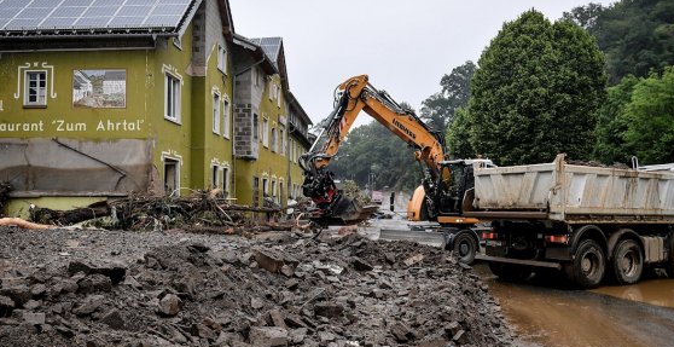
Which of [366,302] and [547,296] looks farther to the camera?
[547,296]

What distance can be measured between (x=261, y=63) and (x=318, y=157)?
11.6 m

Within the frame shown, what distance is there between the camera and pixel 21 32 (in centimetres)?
1554

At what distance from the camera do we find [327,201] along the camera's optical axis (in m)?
15.2

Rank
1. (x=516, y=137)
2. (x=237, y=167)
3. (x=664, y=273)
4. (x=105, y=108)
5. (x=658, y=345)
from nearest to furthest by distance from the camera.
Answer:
(x=658, y=345) → (x=664, y=273) → (x=105, y=108) → (x=237, y=167) → (x=516, y=137)

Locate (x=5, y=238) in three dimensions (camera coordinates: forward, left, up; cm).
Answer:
(899, 565, -112)

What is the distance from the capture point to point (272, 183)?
95.5 ft

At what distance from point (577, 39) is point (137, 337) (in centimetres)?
3158

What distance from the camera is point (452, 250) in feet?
45.9

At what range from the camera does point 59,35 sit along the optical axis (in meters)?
15.5

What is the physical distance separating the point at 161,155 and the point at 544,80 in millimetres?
21602

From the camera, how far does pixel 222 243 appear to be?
34.8 feet

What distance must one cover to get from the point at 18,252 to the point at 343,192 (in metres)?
9.43

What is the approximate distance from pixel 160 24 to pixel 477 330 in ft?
42.9

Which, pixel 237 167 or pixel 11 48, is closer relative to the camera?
pixel 11 48

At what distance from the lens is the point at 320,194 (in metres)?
15.0

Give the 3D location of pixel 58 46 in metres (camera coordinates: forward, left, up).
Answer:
(15.91, 8.37, 3.81)

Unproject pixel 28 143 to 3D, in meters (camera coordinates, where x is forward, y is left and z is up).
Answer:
(15.93, 9.30, 0.91)

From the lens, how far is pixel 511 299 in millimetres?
9944

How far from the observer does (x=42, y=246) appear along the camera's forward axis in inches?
332

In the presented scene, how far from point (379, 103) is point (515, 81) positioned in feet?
52.3

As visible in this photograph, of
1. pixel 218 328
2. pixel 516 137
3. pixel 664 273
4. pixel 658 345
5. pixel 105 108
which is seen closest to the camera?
pixel 218 328

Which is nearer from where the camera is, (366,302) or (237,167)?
(366,302)
